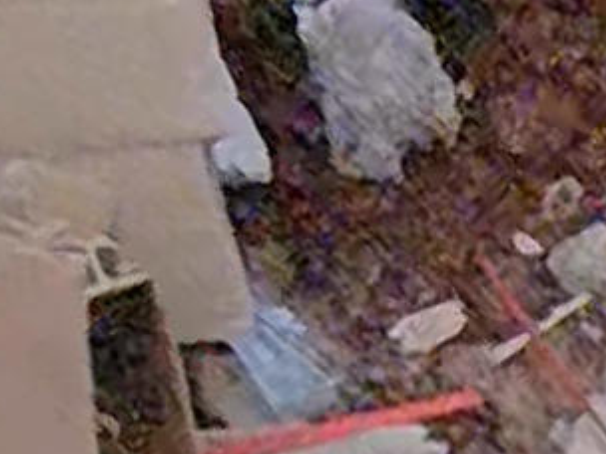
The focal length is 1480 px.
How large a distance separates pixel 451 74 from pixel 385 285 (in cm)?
12.1

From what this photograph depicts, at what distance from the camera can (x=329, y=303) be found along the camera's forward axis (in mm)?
804

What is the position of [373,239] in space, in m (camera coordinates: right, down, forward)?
(0.039, 0.007, 0.815)

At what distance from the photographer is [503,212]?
813 millimetres

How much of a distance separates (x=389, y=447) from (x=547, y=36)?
244 millimetres

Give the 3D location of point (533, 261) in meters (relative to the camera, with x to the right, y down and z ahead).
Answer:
(0.126, 0.019, 0.806)

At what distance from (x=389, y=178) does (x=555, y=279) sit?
107 millimetres

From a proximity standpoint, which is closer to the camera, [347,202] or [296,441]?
[296,441]

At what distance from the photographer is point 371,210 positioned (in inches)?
32.20

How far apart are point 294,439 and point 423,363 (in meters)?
0.09

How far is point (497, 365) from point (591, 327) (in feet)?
0.18

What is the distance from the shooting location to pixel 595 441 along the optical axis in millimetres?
768

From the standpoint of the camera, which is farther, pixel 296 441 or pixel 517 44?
pixel 517 44

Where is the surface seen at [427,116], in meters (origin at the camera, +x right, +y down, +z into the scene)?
(0.068, -0.061, 0.814)

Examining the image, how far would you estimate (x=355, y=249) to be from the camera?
0.81 meters

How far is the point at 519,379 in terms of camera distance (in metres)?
0.79

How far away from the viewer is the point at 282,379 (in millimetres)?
789

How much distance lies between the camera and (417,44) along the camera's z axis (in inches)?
31.81

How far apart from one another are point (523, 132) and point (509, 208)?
0.04 metres

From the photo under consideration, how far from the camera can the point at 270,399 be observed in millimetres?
784
